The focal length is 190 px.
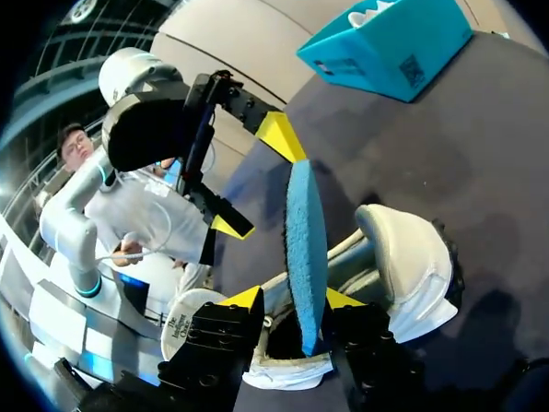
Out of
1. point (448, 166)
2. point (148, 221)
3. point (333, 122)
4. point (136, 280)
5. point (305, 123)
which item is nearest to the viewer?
point (448, 166)

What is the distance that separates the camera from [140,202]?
2.237ft

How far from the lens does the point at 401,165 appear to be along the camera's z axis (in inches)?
7.77

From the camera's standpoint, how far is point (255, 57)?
1.161m

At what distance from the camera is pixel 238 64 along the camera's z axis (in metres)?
1.150

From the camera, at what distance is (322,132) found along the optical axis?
38.7 centimetres

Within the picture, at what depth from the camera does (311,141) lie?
40.9 centimetres

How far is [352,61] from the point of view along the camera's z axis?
9.59 inches

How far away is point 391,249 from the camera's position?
2.60 inches

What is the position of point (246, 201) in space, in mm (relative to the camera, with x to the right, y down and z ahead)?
(-84, -14, 578)

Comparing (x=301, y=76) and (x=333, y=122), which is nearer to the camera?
(x=333, y=122)

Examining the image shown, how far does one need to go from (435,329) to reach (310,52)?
20.58 inches

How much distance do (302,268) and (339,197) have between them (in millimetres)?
223

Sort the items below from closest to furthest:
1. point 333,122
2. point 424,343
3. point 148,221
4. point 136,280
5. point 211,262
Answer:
point 424,343
point 333,122
point 148,221
point 211,262
point 136,280

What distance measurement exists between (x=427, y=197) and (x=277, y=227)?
26.9 centimetres

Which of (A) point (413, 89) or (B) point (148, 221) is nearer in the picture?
(A) point (413, 89)

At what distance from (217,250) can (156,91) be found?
55.4cm

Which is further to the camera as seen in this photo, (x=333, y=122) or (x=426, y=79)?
(x=333, y=122)

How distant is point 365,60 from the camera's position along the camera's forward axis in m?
0.209

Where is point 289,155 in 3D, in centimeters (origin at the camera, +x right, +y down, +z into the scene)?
(1.0, -3.3, 12.3)

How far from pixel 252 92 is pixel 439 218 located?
1.502m

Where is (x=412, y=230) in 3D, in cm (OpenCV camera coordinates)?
(6.1, 1.1, 7.1)

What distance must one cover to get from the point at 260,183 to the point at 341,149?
285 millimetres
